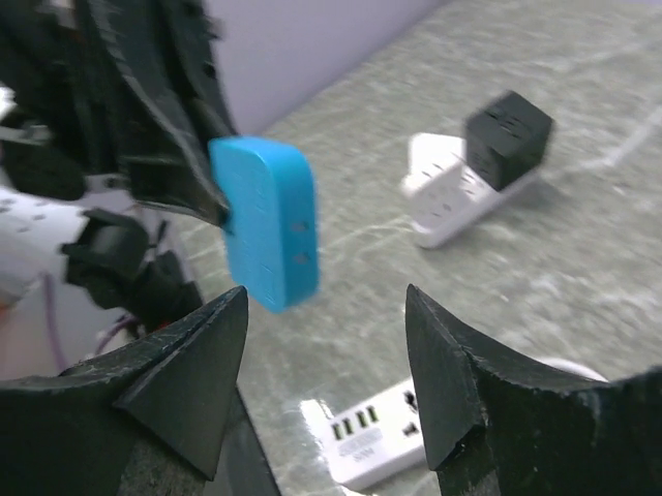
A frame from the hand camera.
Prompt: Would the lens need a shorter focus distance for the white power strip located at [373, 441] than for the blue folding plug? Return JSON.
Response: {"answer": "no"}

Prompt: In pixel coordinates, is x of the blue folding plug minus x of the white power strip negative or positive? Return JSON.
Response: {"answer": "negative"}

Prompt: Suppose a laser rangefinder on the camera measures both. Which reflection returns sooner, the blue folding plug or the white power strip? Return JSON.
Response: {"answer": "the blue folding plug"}

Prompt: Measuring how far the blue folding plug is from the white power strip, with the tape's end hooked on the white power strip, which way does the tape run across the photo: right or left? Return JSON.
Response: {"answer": "left"}

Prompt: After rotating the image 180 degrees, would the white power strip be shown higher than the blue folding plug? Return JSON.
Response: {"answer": "yes"}

